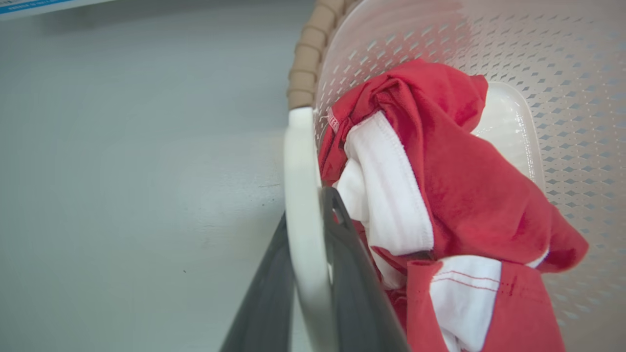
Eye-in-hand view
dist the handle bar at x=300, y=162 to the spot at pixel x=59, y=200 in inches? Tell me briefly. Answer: Roughly 10.7 inches.
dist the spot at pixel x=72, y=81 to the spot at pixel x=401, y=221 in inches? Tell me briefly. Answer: Roughly 12.6 inches.
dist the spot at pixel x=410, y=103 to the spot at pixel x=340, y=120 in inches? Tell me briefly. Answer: Roughly 1.9 inches.
